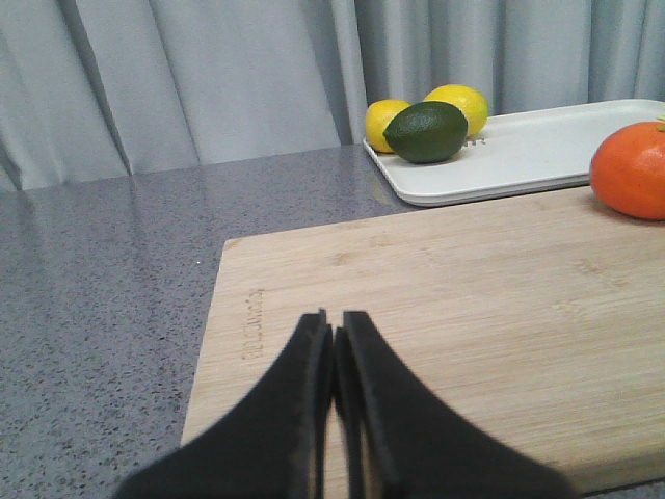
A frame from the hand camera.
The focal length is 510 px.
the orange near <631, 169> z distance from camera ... 12.6 in.
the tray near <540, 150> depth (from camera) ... 21.7 in.
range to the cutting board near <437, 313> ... 10.2 in.
